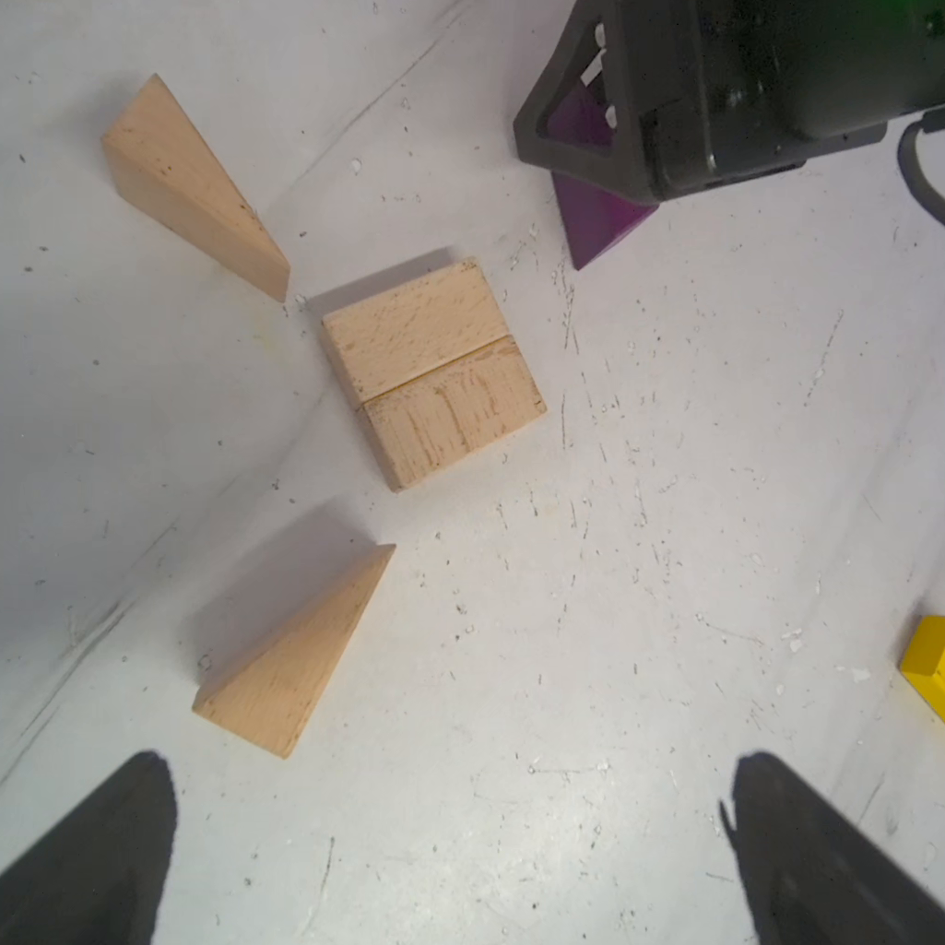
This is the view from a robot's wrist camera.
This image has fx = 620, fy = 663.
**Camera view: the tan wedge at (194, 183) left or right of the gripper?**
left

**Say whether the purple wedge at (601, 218) is less than 50 cm from the pincer tips.**
yes

**How far in front of the end effector tip, along its axis, is the tan wedge at (194, 183) (centimetres)? A rough figure will do.**
13 cm

